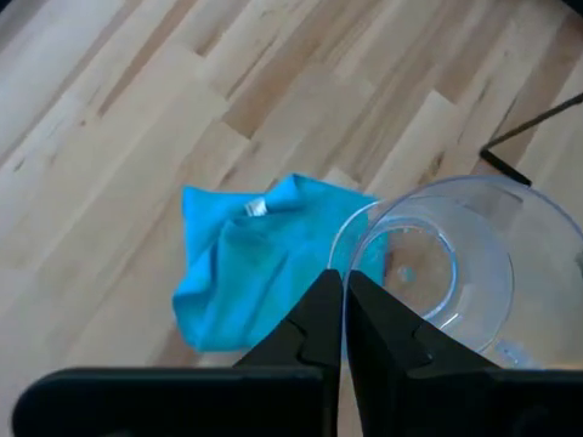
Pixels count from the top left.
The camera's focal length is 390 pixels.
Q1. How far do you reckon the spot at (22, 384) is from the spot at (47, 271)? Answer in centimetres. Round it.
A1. Approximately 11 cm.

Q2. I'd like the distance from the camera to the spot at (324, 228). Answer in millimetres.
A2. It's roughly 408 mm from the lens.

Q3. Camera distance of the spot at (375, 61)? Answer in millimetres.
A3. Roughly 442 mm from the viewpoint.

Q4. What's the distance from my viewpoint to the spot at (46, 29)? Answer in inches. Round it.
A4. 16 in from the camera.

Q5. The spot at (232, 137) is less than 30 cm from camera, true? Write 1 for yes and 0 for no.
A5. 0

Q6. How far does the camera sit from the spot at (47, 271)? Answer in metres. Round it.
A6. Approximately 0.39 m.

